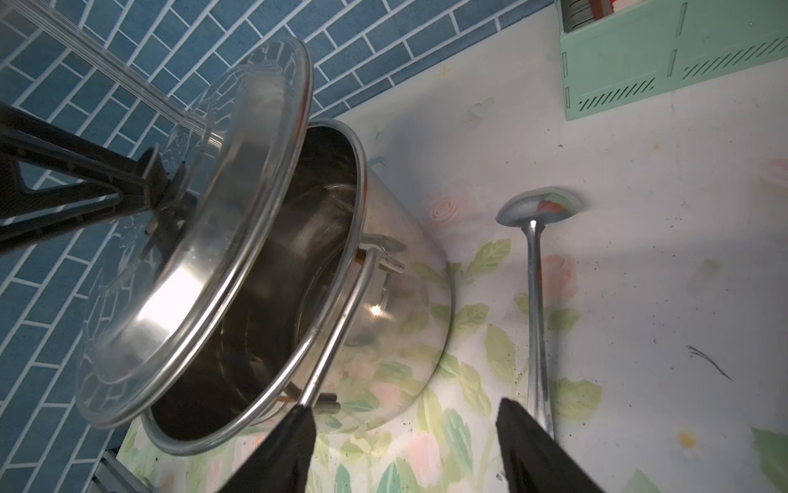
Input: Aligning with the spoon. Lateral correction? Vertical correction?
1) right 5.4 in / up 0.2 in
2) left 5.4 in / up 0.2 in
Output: 1) right 5.4 in / up 0.2 in
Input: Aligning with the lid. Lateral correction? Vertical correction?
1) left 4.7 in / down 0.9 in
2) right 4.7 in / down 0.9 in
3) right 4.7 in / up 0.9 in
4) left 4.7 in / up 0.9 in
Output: 4) left 4.7 in / up 0.9 in
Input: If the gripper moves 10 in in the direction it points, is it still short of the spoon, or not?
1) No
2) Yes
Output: 1) No
